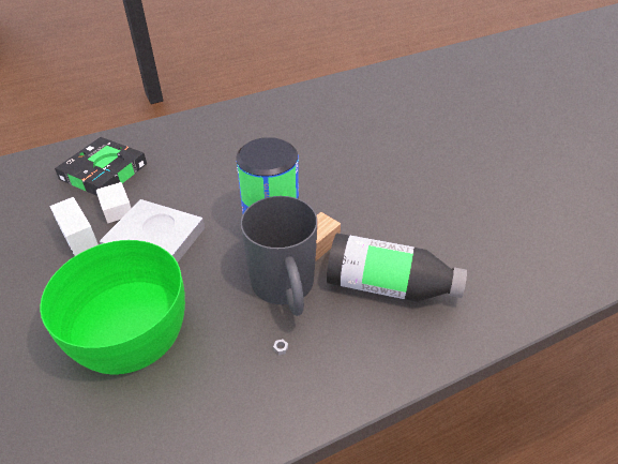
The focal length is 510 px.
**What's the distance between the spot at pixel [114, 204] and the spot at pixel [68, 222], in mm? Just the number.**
61

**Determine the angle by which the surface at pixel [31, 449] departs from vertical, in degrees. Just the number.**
90

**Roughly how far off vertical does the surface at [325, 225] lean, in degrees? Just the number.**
90

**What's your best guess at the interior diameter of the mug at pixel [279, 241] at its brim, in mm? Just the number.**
74

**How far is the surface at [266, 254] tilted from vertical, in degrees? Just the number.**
1

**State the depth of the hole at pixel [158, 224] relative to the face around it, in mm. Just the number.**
4

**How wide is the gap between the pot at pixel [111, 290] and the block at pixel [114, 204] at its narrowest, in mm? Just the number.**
104

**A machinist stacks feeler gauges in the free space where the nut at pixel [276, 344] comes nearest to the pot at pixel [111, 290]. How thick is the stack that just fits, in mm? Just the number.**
94

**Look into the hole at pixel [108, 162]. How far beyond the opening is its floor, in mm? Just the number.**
6

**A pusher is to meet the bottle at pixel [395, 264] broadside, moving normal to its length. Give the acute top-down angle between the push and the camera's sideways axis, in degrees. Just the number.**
75

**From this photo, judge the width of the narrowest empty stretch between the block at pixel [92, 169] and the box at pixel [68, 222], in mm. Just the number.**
43

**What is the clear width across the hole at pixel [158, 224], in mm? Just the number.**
38

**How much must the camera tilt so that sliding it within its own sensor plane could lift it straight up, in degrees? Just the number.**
45

